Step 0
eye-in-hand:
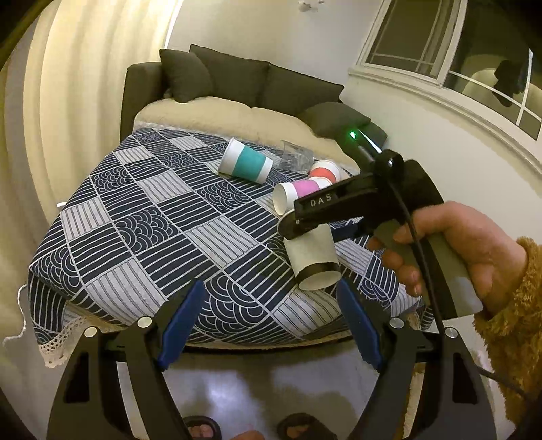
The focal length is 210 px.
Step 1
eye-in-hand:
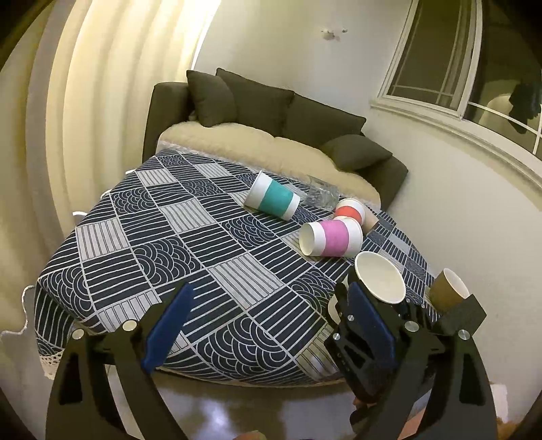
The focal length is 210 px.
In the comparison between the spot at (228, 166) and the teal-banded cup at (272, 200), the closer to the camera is the teal-banded cup at (272, 200).
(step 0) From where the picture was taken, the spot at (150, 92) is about six hundred ninety-eight millimetres away.
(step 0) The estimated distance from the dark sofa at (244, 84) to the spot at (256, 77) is ninety-eight millimetres.
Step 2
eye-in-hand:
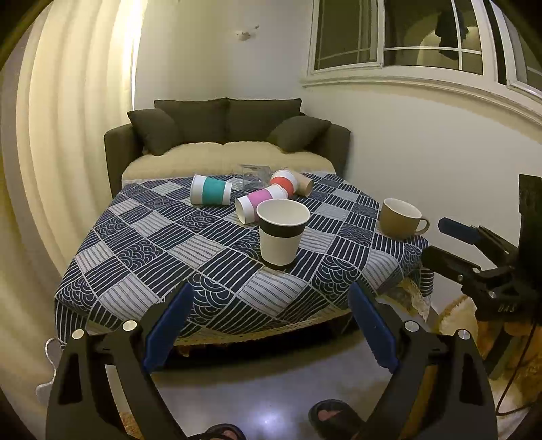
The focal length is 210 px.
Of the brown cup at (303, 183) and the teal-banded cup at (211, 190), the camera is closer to the teal-banded cup.
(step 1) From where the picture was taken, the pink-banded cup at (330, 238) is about three hundred twenty millimetres away.
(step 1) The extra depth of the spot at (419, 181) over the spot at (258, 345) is six hundred seventy-seven millimetres.
